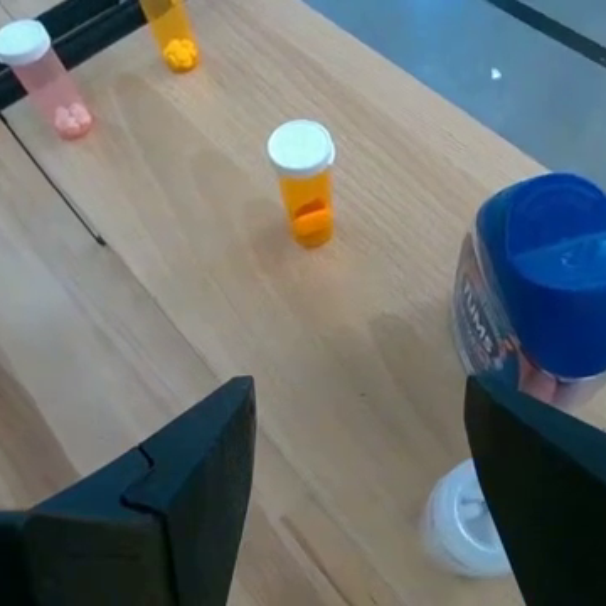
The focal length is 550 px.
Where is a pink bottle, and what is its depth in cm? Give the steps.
Position in the image: (21, 41)
Opposite edges: (26, 90), (65, 69)
Apparent size = sqrt((65 - 26)^2 + (90 - 69)^2) = 44 px
Real size: about 2.3 cm
Distance from the camera = focal length * real size / apparent size = 550 * 2.3 / 44 = 28.8 cm
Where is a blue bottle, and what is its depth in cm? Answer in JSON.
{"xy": [544, 302], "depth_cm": 15.6}
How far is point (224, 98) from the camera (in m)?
0.32
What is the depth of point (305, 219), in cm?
25.6
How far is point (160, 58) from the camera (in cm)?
34.3
